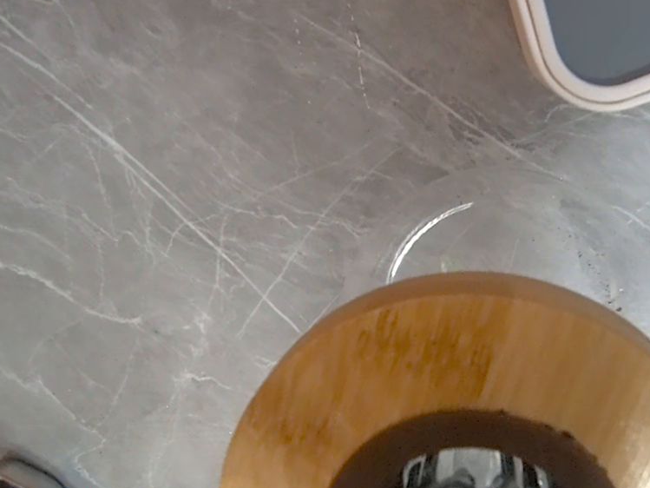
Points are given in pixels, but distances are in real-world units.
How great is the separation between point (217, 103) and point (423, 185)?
78 millimetres

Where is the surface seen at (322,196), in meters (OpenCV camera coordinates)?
(0.001, -0.016, 0.225)

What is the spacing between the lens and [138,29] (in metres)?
0.23

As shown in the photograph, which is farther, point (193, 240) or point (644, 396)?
point (193, 240)

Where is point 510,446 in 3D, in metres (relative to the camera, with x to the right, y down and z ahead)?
(0.033, 0.033, 0.096)

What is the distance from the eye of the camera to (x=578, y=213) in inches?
7.80

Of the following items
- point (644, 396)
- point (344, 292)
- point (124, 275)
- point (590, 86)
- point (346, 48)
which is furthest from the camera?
point (124, 275)

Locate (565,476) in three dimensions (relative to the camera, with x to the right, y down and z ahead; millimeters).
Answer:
(42, 38, 94)

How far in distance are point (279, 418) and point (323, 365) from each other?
0.01 meters

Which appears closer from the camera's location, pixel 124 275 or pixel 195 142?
pixel 195 142

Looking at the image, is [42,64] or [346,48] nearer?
[346,48]

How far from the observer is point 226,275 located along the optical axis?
0.24 m

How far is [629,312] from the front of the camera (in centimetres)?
20.1

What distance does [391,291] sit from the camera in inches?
3.91

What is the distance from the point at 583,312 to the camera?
8.9 centimetres

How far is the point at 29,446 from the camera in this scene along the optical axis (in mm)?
294

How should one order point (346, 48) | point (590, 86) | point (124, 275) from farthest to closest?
point (124, 275)
point (346, 48)
point (590, 86)

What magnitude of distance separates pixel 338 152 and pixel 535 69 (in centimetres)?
9.2

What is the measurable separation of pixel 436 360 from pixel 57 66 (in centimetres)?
19.7

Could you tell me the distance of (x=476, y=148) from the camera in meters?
0.20

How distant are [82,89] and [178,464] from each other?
0.15m

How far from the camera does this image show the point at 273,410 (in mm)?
108

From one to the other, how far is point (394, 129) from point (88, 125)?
4.48 inches
